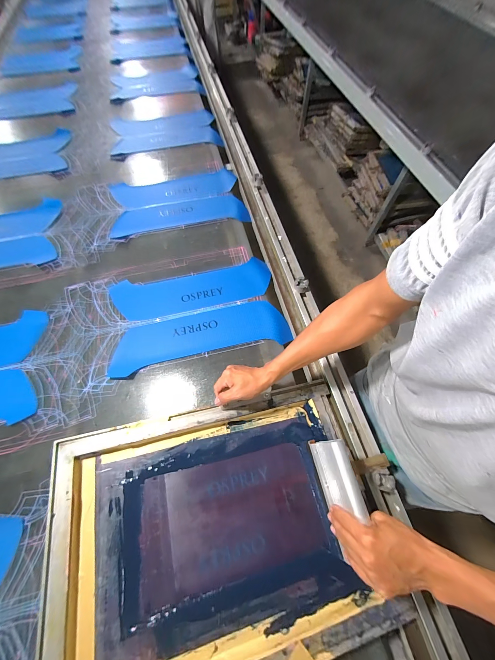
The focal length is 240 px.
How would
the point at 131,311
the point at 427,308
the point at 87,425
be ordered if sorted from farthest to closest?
the point at 131,311, the point at 87,425, the point at 427,308

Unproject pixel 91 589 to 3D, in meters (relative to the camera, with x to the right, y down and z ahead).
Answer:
(-0.263, 0.438, 0.396)

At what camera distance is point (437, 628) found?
16.04 inches

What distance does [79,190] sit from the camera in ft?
2.92

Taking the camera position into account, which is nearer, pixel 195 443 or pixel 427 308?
pixel 427 308

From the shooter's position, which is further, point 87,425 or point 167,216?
point 167,216

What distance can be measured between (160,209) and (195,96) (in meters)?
0.81

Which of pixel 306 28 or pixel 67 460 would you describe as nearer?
pixel 67 460

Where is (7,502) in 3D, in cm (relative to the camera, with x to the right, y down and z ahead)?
(-49.9, 35.8, 48.8)

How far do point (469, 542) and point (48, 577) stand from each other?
145.2cm

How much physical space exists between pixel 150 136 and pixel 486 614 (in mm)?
1556

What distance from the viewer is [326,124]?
181.3 cm

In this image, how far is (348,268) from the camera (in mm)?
1654

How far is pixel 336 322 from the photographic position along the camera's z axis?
43.0 cm

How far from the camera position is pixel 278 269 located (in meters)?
0.77

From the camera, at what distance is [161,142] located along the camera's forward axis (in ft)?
3.39

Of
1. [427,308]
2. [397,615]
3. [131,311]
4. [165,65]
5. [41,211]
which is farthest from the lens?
[165,65]

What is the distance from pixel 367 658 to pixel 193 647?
11.43 inches

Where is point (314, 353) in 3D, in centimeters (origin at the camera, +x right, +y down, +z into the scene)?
(12.4, 4.6, 45.5)

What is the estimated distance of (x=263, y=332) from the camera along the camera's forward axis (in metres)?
0.68

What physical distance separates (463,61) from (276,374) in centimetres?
197.6

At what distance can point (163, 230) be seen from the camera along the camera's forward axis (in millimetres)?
837

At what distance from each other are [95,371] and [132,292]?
0.25 m
